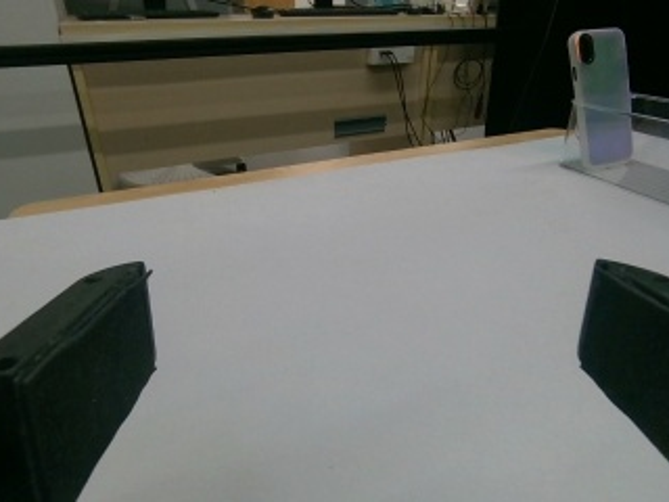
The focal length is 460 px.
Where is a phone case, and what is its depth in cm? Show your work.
Location: (601, 72)
Opposite edges: (595, 30), (608, 164)
Span in pixels = sqrt((608 - 595)^2 + (164 - 30)^2) = 135 px
Actual span ≈ 14.7 cm
Distance from the camera = focal length * actual span / span in pixels = 460 * 14.7 / 135 = 50.1 cm
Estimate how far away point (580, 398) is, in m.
0.214
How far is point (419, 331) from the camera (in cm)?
26.1
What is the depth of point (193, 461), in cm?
18.8
